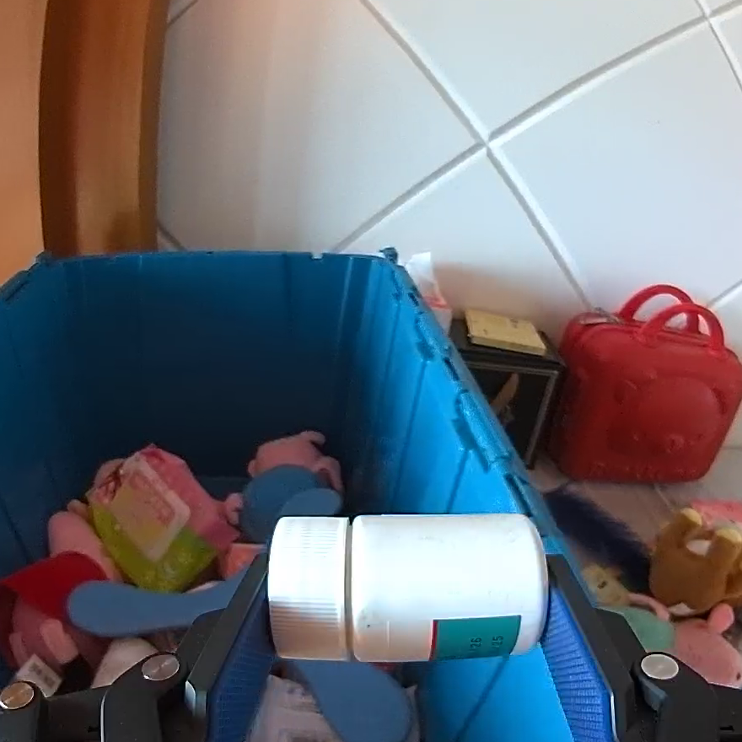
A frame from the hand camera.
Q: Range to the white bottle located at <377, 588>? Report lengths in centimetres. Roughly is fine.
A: 10 cm from the camera.
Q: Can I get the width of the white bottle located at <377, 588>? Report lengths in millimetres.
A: Approximately 31 mm.
